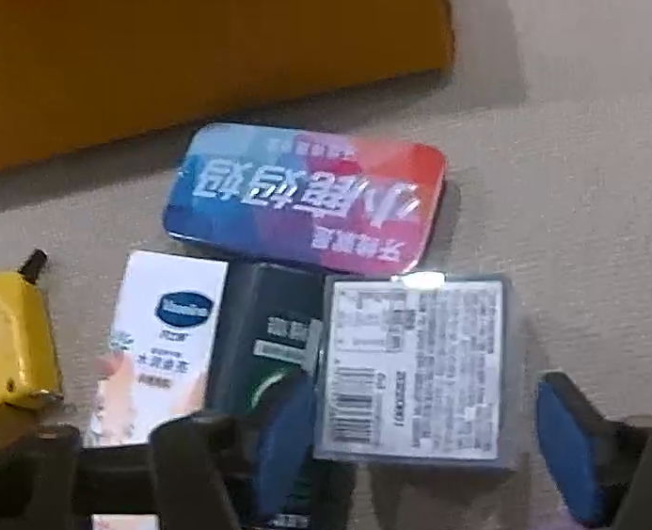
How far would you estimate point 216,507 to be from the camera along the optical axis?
0.076 metres

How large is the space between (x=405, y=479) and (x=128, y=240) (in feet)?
0.429

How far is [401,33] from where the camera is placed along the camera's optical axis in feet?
0.690

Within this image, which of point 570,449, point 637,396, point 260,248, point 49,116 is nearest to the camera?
point 570,449

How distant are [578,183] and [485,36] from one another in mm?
67

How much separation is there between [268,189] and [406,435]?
104mm

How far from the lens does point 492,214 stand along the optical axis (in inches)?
7.99

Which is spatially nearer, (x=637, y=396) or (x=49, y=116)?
(x=637, y=396)

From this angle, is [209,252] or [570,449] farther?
[209,252]

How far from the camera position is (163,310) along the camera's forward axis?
0.674 feet

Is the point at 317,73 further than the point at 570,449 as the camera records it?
Yes

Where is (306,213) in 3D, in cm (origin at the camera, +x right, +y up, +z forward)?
(-0.6, 1.4, 20.1)

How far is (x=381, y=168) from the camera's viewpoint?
19.8 centimetres

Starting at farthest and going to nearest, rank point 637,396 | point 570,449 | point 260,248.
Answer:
point 260,248 > point 637,396 > point 570,449

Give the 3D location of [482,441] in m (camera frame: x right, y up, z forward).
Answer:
(0.027, -0.031, 0.120)

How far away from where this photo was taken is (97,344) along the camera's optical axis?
0.234 m

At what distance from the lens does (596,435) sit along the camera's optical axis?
3.83 inches

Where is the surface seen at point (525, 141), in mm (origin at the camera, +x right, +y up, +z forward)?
(60, 37, 209)

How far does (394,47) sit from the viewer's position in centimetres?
21.6

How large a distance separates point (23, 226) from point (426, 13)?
0.178 meters

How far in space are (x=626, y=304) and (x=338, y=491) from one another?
0.090m

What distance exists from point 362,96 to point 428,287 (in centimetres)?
12.2

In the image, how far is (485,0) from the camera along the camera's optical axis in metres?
0.239
